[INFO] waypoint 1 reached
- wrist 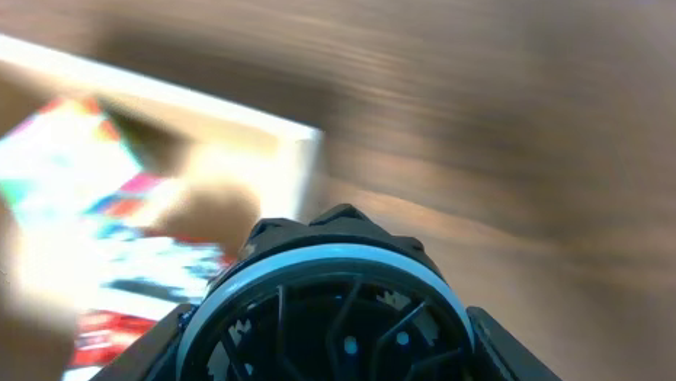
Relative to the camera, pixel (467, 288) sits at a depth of 28.8 cm.
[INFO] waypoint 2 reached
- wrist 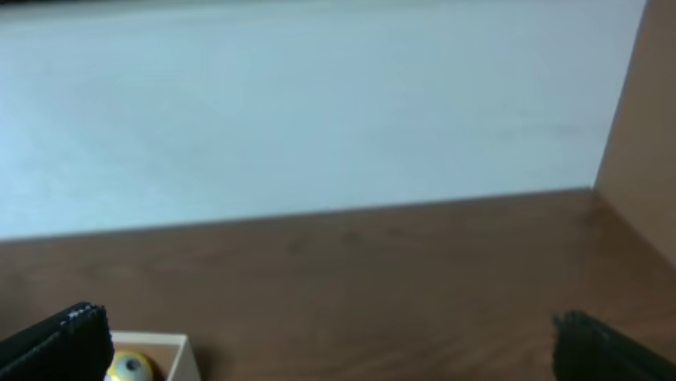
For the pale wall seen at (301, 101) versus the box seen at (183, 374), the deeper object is the pale wall.
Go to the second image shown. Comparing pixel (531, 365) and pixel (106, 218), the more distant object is pixel (106, 218).
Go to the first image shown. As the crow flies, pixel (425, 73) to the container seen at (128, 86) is 18.4 cm.
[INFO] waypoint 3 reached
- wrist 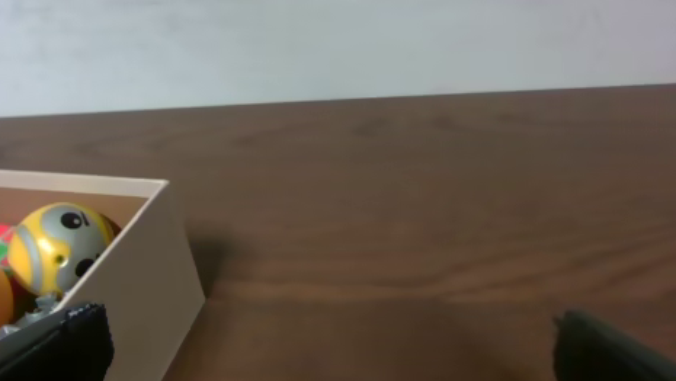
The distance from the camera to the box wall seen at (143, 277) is 26.1 cm.
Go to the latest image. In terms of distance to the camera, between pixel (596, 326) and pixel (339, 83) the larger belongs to pixel (339, 83).
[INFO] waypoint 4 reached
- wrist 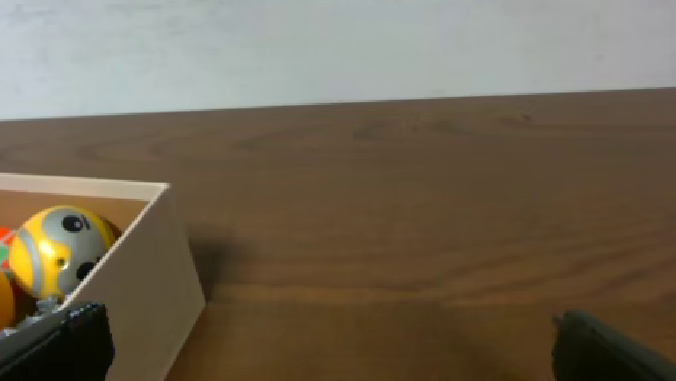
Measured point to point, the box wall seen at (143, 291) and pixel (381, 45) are 41.7 cm apart.
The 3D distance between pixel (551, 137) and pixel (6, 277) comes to 49.2 cm.
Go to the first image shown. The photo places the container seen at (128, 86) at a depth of 21.2 cm.
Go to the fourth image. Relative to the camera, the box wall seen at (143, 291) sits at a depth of 26.2 cm.
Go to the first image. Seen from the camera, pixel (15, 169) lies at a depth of 23.8 cm.
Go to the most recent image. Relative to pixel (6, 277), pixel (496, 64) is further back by 30.7 cm.
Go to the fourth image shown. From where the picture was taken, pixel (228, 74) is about 59.8 cm away.
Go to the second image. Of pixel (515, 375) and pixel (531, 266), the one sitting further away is pixel (531, 266).
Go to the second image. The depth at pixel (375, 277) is 70.5 cm.
